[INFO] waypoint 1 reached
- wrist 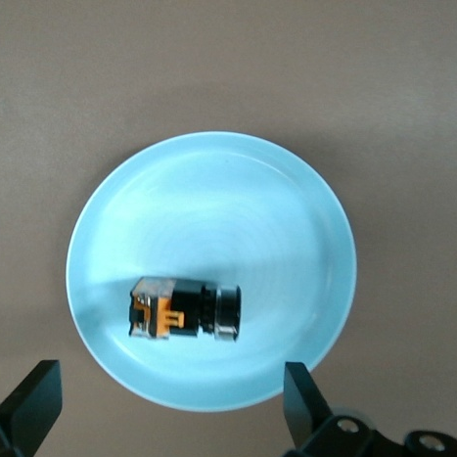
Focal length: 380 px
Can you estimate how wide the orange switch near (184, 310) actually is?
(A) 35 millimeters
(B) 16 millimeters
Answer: A
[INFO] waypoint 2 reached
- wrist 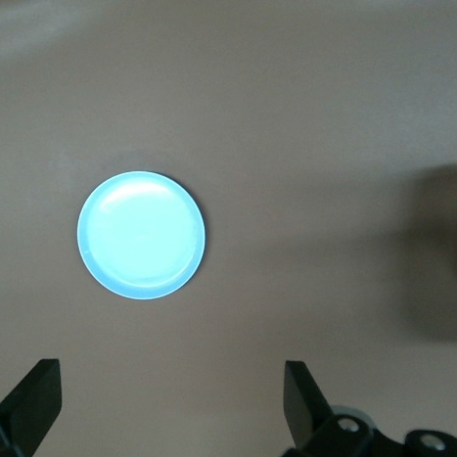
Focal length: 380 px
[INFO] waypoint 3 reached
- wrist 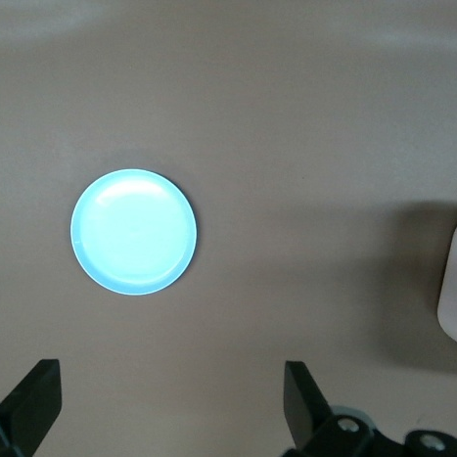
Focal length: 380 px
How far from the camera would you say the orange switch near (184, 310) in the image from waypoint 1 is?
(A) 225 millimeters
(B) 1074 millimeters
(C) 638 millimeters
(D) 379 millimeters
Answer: A
